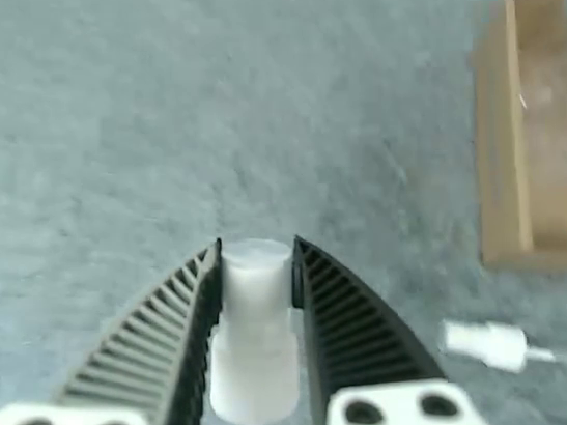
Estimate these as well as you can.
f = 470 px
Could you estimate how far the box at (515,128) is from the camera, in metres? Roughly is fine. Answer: I'd say 0.28 metres.
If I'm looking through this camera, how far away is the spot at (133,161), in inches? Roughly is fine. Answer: Roughly 13 inches.
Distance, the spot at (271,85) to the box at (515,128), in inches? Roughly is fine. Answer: 7 inches or so.
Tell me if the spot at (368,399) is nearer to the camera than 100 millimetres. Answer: yes
